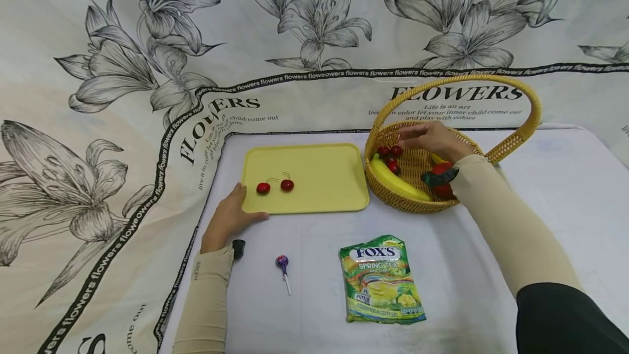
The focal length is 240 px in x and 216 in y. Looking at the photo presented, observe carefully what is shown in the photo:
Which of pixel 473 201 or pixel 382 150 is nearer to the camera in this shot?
pixel 473 201

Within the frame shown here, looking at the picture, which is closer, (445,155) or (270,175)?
(445,155)

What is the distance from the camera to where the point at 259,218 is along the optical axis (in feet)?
1.688

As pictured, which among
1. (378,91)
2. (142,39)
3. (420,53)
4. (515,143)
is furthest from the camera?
(378,91)

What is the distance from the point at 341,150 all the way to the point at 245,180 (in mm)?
266

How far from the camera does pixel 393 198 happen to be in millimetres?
491

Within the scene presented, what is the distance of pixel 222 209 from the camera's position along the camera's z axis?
0.487 m

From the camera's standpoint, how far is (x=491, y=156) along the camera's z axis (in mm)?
482

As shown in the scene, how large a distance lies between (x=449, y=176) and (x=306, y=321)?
38.8 cm

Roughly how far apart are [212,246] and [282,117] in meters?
0.394

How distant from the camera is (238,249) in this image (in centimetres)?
49.0

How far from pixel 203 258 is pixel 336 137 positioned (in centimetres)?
47.2

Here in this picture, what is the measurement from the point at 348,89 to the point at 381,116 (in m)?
0.186

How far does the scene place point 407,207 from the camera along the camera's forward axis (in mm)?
498

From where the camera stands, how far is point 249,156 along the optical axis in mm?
632

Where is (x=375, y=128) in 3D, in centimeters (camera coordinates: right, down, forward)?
(13.3, -10.2, 44.9)

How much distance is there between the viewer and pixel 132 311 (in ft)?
1.220

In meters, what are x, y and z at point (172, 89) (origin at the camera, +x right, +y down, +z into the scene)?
(-0.226, -0.167, 0.406)

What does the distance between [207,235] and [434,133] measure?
0.490 metres

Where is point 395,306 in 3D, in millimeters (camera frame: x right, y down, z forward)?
(155, 246, 407)

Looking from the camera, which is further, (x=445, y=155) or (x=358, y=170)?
(x=358, y=170)

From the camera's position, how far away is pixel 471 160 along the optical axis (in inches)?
16.10

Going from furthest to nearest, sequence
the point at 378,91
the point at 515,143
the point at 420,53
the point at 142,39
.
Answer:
the point at 378,91 → the point at 420,53 → the point at 515,143 → the point at 142,39
